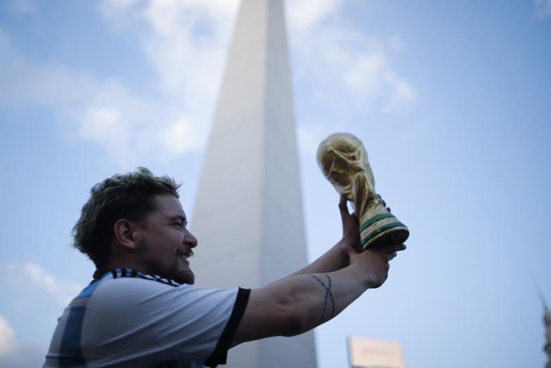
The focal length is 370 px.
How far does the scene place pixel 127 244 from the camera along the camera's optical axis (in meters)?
0.90

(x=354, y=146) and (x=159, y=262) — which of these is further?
(x=354, y=146)

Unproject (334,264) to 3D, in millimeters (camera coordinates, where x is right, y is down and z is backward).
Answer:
(194, 262, -1215)

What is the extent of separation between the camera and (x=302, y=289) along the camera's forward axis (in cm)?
76

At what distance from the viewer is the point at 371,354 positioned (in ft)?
85.0

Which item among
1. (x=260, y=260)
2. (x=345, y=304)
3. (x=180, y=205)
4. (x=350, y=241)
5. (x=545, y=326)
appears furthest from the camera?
(x=545, y=326)

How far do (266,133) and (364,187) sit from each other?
3.55 meters

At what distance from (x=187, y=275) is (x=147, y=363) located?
0.26 m

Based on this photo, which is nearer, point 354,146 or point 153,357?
point 153,357

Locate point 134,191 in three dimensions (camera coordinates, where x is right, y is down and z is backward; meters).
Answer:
(-0.39, 0.02, -1.00)

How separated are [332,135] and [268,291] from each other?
0.82m

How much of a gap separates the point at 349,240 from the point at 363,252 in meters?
0.21

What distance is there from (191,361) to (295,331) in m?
0.22

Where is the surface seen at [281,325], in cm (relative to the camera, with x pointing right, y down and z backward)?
(1, 27, -71)

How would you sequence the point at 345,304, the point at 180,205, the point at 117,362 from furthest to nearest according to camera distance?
the point at 180,205
the point at 345,304
the point at 117,362

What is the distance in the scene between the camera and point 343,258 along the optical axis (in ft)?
4.02

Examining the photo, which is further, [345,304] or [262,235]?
[262,235]

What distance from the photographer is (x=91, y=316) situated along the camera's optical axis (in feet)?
2.25

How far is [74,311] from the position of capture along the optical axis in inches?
28.1

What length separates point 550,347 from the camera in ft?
60.3

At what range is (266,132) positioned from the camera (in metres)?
4.74

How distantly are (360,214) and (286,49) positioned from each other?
696cm

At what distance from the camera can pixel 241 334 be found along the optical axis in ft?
2.27
